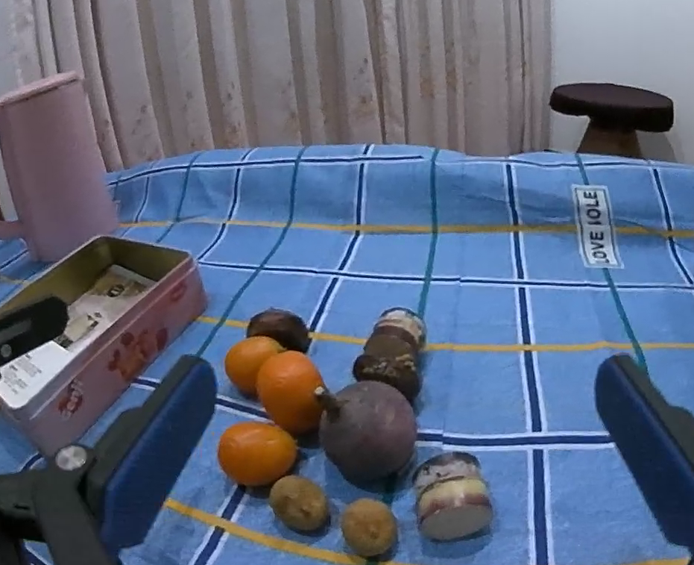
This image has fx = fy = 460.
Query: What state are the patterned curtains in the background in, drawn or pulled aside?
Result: Drawn across
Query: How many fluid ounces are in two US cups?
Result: There are 16 US fluid ounces in two US cups.
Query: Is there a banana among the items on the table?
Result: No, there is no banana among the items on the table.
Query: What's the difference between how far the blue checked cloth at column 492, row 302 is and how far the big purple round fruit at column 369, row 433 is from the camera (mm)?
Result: 129 mm, approximately.
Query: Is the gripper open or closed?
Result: The gripper is open, with its jaws spread wide apart.
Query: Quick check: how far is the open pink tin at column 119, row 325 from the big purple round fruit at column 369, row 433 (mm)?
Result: They're about 197 mm apart.
